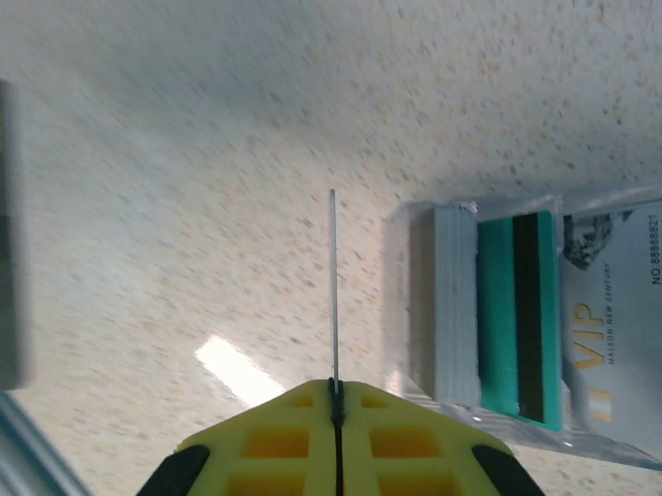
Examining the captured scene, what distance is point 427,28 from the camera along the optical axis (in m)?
0.245

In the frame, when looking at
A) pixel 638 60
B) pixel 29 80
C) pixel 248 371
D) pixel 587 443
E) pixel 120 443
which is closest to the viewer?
pixel 587 443

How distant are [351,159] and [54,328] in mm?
275

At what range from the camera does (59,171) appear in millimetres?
340

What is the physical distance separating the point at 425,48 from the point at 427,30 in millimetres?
11

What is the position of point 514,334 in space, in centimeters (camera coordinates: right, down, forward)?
(7.7, 3.5, 17.1)

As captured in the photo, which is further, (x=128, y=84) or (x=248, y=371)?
(x=128, y=84)

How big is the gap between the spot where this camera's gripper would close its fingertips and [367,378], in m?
0.151

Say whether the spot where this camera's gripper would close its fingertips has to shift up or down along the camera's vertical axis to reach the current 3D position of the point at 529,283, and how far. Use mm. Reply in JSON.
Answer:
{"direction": "up", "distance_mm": 22}

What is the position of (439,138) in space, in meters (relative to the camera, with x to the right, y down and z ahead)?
(0.062, -0.066, 0.237)

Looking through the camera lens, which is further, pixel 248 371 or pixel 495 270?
pixel 248 371

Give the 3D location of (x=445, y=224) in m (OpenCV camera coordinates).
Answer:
(0.048, -0.012, 0.174)

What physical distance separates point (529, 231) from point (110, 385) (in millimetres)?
302

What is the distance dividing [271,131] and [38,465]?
317 millimetres

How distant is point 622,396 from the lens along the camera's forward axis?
0.485ft

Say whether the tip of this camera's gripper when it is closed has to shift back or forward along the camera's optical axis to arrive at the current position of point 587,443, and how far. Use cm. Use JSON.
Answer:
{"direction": "forward", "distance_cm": 6.0}

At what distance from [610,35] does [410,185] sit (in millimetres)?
129

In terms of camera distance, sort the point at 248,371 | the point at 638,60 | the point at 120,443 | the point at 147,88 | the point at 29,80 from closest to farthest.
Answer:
the point at 638,60, the point at 248,371, the point at 120,443, the point at 147,88, the point at 29,80

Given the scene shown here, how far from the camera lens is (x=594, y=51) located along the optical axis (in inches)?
8.42

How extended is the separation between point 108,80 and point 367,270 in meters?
0.271

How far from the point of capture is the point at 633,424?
0.145 m

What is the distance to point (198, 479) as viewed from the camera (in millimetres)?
55

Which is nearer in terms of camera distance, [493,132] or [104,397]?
[493,132]

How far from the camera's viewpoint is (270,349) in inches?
10.24

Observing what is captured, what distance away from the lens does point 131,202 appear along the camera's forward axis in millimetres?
310

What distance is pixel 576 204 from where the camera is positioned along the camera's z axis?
210mm

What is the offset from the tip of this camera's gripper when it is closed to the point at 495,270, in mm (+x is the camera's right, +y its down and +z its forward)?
(71, -27, 87)
